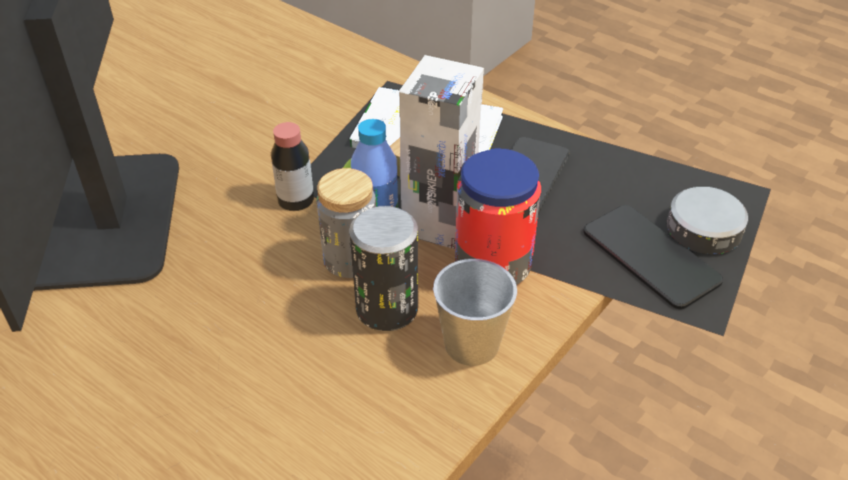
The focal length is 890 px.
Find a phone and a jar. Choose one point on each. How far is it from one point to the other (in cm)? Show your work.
Phone: at (653, 256), depth ≈ 98.9 cm
Jar: at (338, 214), depth ≈ 90.9 cm
Offset across the image ≈ 34.6 cm
Depth offset = 98.9 − 90.9 = 8.0 cm
Straight-line distance = √(offset across the image² + depth offset²) = √(34.6² + 8.0²) = 35.5 cm
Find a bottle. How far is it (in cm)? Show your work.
Location: (291, 168)
Edge pixels: (273, 169), (309, 164)
Span in pixels = √((309 − 273)² + (169 − 164)²) = 36 px
Real span ≈ 4.1 cm
Depth = focal length × real span ÷ span in pixels = 890 × 4.1 ÷ 36 = 101.4 cm
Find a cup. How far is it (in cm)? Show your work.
Location: (474, 299)
Edge pixels: (469, 259), (489, 360)
Span in pixels = √((489 − 469)² + (360 − 259)²) = 103 px
Real span ≈ 10.2 cm
Depth = focal length × real span ÷ span in pixels = 890 × 10.2 ÷ 103 = 88.1 cm
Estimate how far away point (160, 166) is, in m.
1.100
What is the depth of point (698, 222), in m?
0.990
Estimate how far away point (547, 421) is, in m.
1.699
